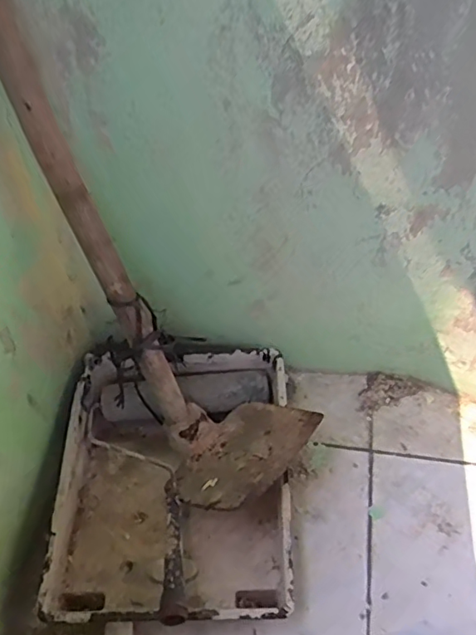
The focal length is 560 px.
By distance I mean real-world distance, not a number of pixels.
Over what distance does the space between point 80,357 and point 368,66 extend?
521 millimetres

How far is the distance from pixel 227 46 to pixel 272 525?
51.3 cm

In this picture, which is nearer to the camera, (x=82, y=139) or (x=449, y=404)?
(x=82, y=139)

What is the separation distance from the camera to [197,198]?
0.629 m

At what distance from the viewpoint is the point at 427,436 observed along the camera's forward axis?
77.2 cm

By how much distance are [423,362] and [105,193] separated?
48.0 centimetres

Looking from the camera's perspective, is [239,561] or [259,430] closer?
[239,561]

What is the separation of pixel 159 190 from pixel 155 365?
20.0cm

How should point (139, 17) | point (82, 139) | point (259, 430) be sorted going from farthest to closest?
point (259, 430), point (82, 139), point (139, 17)

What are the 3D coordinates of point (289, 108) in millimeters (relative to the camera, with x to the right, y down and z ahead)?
(49, -196, 540)

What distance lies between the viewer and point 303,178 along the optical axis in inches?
23.45

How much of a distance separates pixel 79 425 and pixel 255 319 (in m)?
0.274

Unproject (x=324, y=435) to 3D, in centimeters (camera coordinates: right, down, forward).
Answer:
(12.3, 16.8, 77.4)

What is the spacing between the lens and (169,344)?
0.705m

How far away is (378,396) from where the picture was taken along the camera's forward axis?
2.646 ft

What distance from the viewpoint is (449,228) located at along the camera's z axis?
0.618 metres

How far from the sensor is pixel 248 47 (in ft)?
1.658

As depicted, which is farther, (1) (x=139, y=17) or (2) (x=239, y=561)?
(2) (x=239, y=561)

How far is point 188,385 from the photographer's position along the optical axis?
74.8cm

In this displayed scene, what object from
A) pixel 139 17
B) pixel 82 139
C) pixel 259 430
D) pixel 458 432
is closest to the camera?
pixel 139 17

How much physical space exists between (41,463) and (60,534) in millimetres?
101

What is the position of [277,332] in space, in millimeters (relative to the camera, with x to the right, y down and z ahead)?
(56, 22, 780)

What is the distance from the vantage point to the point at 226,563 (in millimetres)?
627
